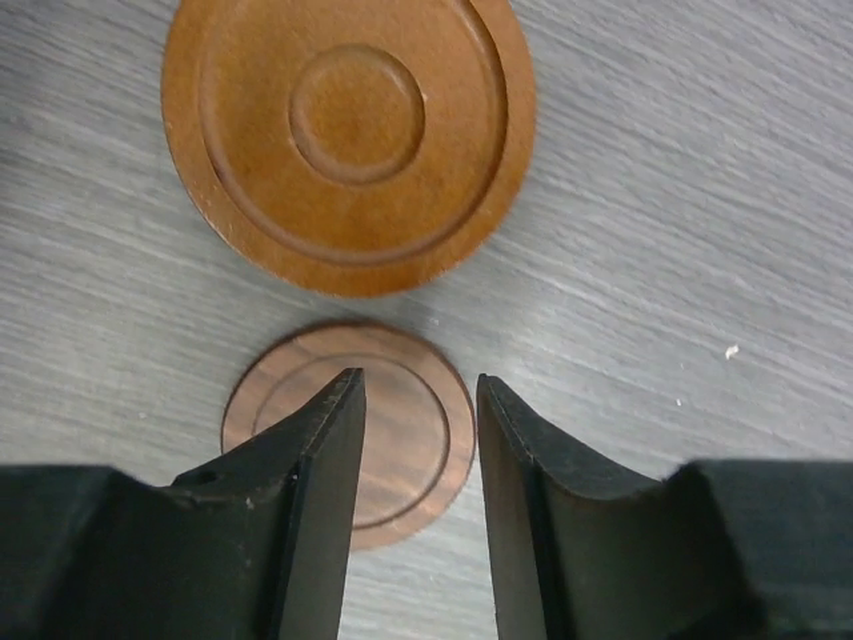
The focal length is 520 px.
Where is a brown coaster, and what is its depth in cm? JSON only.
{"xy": [351, 136], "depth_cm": 16.1}
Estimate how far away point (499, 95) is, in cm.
15.9
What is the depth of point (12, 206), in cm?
15.8
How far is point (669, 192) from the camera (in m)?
0.183
